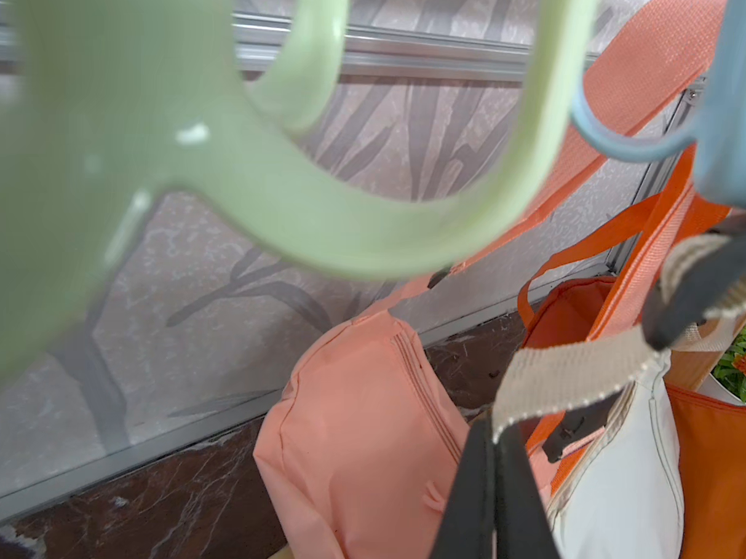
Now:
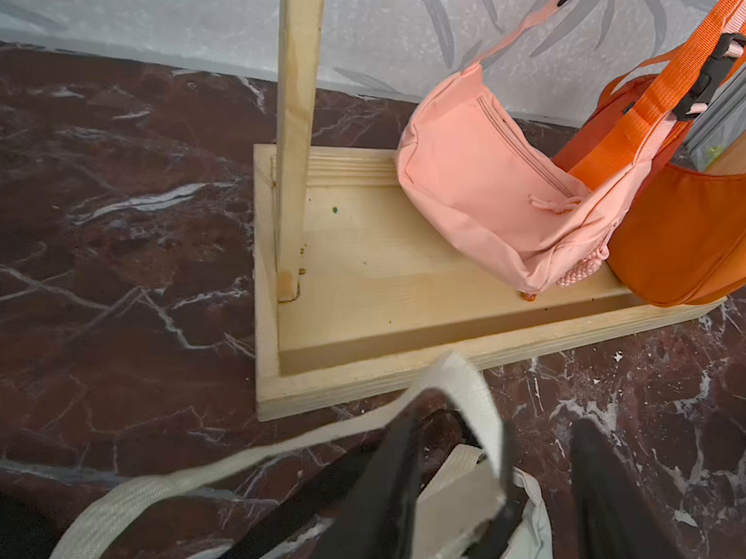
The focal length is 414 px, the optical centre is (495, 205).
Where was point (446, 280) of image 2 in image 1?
out of view
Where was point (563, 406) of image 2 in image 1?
out of view
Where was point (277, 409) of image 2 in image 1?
out of view
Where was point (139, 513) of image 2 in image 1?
out of view
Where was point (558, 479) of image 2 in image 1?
out of view
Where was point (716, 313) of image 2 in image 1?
hidden
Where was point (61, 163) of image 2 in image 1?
out of view
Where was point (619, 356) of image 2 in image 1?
out of view
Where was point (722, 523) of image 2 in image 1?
out of view
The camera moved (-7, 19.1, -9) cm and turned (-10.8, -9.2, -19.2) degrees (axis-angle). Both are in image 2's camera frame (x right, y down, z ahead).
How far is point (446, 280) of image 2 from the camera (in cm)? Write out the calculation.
In image 1: out of view, so can't triangulate
Estimated depth ≈ 46.6 cm
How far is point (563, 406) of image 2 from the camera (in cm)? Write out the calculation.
In image 1: out of view, so can't triangulate
Estimated depth ≈ 44.1 cm
